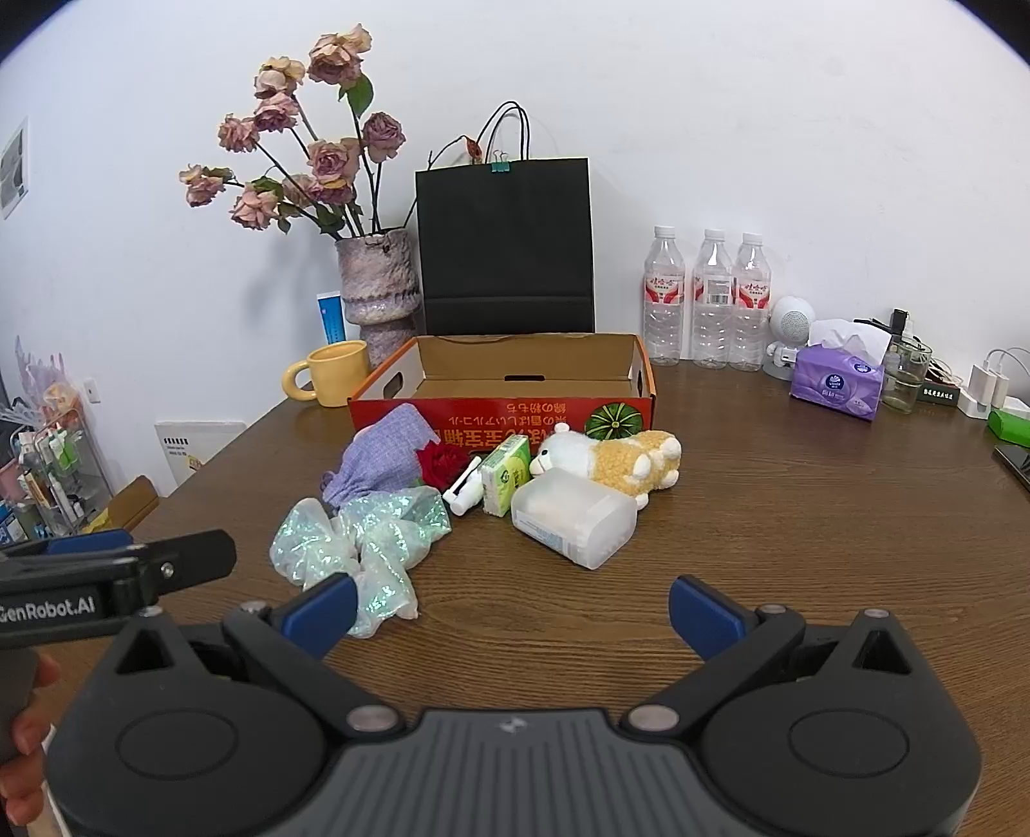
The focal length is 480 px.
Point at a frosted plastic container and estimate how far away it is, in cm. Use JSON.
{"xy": [573, 516], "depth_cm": 36.0}
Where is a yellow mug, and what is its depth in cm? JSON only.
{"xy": [338, 367], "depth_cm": 65.6}
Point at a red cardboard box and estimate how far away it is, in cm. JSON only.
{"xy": [502, 376], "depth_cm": 71.1}
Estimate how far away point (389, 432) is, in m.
0.459
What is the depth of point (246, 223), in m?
0.548
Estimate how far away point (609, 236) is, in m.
0.702
